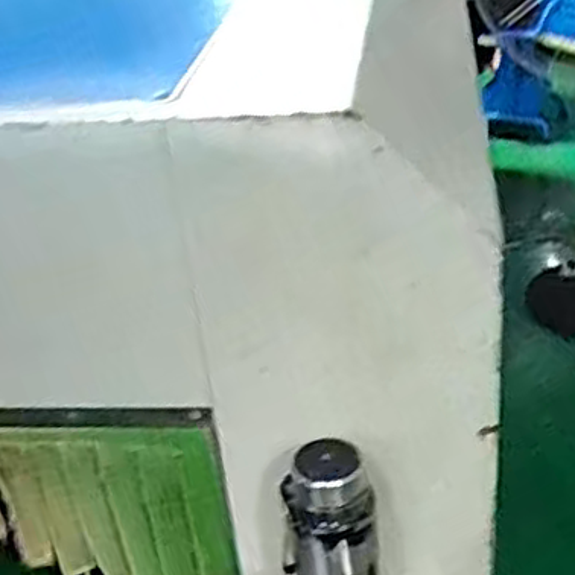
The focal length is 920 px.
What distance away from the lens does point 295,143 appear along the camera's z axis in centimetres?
72.7

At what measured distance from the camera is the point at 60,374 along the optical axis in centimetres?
98.4

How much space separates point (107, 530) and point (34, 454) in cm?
11.5

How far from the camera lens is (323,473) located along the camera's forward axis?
0.832 metres

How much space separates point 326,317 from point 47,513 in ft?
1.350

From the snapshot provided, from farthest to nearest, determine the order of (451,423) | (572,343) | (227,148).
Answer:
(572,343) → (451,423) → (227,148)

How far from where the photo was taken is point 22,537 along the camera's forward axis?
100.9 centimetres

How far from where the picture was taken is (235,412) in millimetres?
895

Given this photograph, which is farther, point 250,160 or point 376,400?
point 376,400

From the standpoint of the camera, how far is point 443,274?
0.781 meters

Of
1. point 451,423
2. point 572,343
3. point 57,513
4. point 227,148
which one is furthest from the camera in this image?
point 572,343

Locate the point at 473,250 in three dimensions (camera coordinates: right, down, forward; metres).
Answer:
(0.156, -0.031, 0.767)

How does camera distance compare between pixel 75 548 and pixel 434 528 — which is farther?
pixel 75 548

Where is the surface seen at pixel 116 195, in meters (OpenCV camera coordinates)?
(-0.150, -0.080, 0.811)

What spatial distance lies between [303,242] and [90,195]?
0.639 feet

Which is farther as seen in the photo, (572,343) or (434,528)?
(572,343)

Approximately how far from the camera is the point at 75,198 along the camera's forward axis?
825 millimetres

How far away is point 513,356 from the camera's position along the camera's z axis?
2.759 meters

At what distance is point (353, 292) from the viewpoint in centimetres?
79.8

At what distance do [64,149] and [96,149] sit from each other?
29 mm

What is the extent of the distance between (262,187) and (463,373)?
0.250 metres

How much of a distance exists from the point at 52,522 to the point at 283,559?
262 millimetres

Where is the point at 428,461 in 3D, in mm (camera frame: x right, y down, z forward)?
(137, 169, 882)
